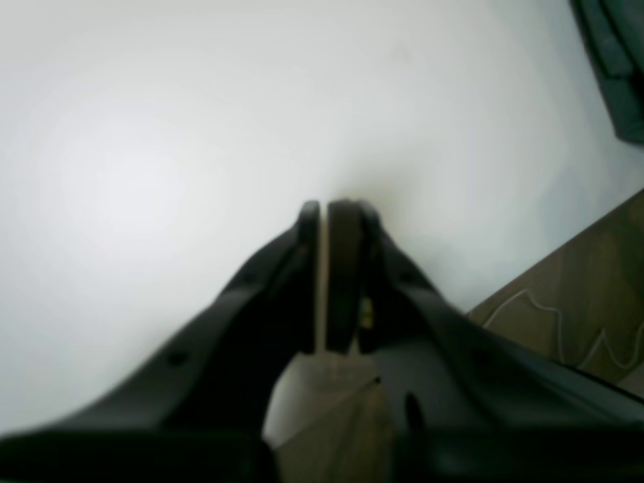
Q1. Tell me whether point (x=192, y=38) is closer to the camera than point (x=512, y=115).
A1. Yes.

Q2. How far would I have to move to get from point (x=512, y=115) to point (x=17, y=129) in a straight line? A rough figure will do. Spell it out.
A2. Nine inches.

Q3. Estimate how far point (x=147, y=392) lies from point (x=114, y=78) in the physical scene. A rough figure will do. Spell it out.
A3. Six inches.

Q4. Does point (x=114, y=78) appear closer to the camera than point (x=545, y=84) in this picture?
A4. Yes.

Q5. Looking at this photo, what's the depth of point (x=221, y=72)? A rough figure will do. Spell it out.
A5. Six inches.

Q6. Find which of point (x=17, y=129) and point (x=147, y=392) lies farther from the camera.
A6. Point (x=17, y=129).

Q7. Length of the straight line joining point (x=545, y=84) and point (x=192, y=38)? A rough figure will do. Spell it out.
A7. Eight inches.

